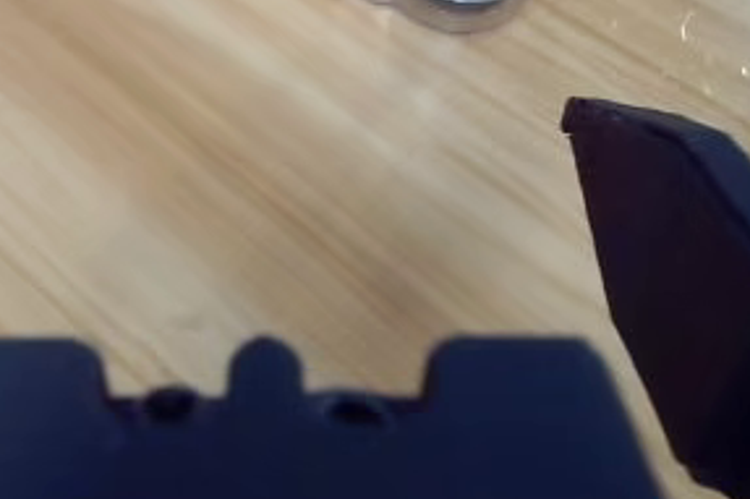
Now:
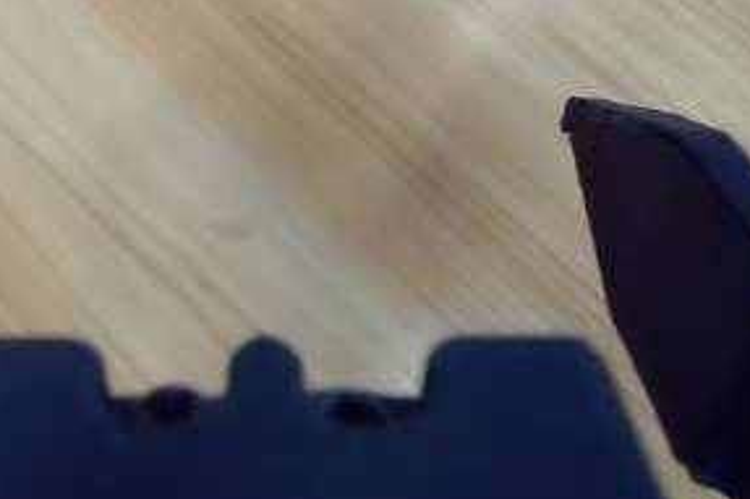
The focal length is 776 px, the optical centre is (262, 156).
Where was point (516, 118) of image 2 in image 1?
[424, 219]
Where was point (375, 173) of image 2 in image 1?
[308, 268]
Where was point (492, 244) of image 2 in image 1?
[410, 323]
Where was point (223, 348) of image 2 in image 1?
hidden
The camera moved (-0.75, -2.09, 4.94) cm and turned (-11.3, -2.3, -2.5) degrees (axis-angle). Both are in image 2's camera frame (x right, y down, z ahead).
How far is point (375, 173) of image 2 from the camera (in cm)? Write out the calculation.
Match in image 1: (308, 268)
Lens distortion: small
With the camera's turn undone = (308, 268) rotated by (11.3, 2.3, 2.5) degrees = (337, 117)
Shift in y = 117 - 173 = -56 px
Pixels from centre = 117 - 156 = -39 px
Depth = (focal length * move down - pixels from centre * move ahead) / shift = (776 * (-2.09) - (-39) * 4.94) / (-56) = (-1621.84 - (-192.66)) / (-56) = -1429.18 / (-56) = 25.5 cm
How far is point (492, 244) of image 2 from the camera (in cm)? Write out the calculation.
Match in image 1: (410, 323)
Lens distortion: small
With the camera's turn undone = (410, 323) rotated by (11.3, 2.3, 2.5) degrees = (435, 175)
Shift in y = 175 - 244 = -69 px
Pixels from centre = 175 - 156 = 19 px
Depth = (focal length * move down - pixels from centre * move ahead) / shift = (776 * (-2.09) - 19 * 4.94) / (-69) = (-1621.84 - 93.86) / (-69) = -1715.7 / (-69) = 24.9 cm
